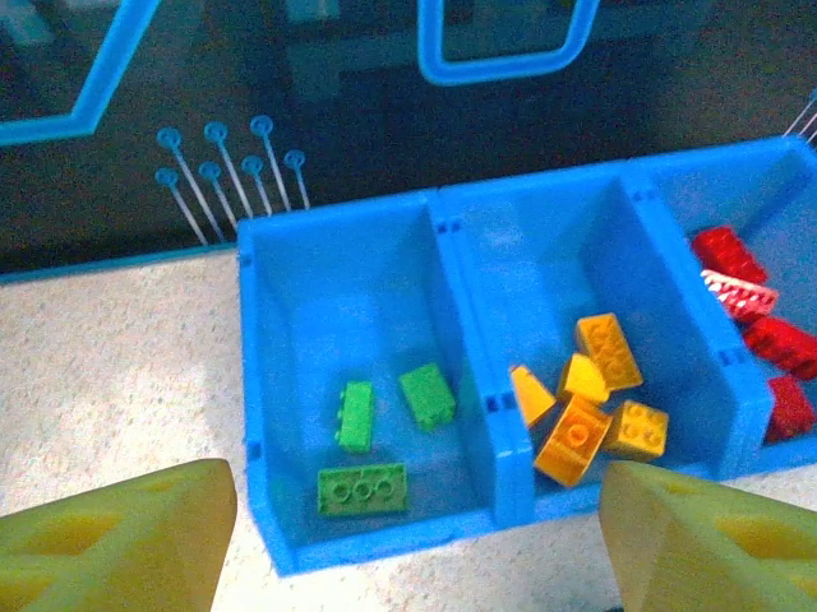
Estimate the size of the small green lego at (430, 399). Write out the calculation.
Actual size ≈ 4.8 cm
Edge pixels: (416, 368), (441, 424)
Size in the image = √((441 - 416)² + (424 - 368)²) = 61 px
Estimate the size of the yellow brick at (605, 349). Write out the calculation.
Actual size ≈ 6.4 cm
Edge pixels: (591, 317), (622, 388)
Size in the image = √((622 - 591)² + (388 - 317)²) = 77 px
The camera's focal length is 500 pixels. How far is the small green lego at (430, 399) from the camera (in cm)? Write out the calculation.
Distance from the camera = focal length · actual size / size in the image = 500 · 4.8 / 61 = 39.3 cm
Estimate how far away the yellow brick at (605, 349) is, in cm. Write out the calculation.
Distance from the camera = focal length · actual size / size in the image = 500 · 6.4 / 77 = 41.6 cm
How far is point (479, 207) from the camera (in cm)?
38.5
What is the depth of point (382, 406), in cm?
41.0
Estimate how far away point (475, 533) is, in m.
0.317
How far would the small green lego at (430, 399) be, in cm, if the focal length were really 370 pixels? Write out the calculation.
Distance from the camera = focal length · actual size / size in the image = 370 · 4.8 / 61 = 29.1 cm
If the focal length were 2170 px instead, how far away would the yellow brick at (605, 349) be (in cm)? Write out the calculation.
Distance from the camera = focal length · actual size / size in the image = 2170 · 6.4 / 77 = 180.4 cm
